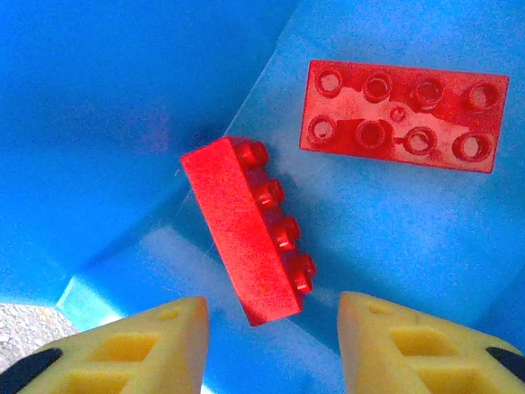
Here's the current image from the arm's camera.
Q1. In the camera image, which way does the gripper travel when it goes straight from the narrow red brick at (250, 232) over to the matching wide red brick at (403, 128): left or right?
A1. right

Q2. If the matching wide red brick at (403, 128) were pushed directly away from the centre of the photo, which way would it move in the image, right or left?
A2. right

